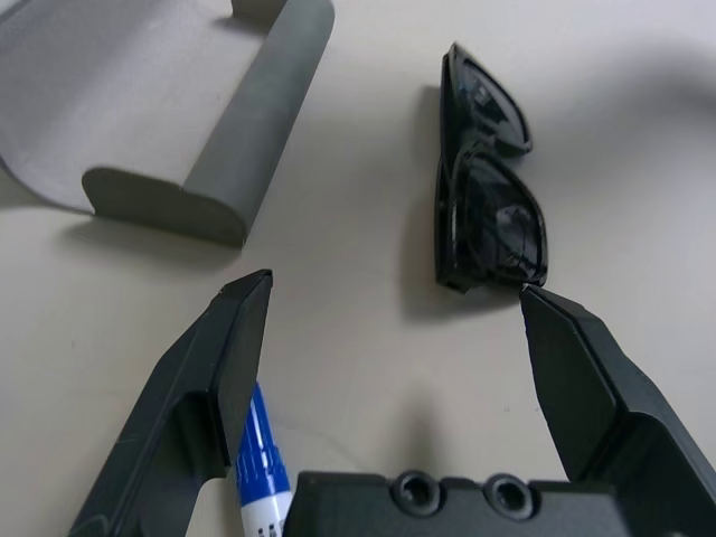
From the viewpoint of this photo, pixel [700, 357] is 179mm away.
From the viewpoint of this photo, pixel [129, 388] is 131mm away.
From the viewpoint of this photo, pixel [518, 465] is 140mm away.
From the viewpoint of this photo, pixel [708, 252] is 217mm away.
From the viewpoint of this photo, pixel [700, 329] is 188mm away.
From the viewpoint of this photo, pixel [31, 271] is 144mm away.
